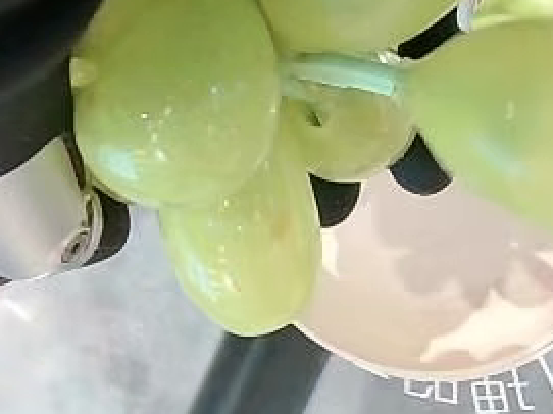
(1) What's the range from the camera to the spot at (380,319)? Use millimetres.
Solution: Roughly 262 mm.
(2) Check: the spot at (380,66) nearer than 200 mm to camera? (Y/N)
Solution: Y.
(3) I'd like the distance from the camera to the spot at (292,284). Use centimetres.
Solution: Roughly 11.8 cm.
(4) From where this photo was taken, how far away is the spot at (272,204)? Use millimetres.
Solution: Roughly 103 mm.
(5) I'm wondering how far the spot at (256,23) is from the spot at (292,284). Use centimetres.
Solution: Roughly 5.3 cm.
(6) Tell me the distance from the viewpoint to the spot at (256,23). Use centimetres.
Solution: Roughly 8.3 cm.
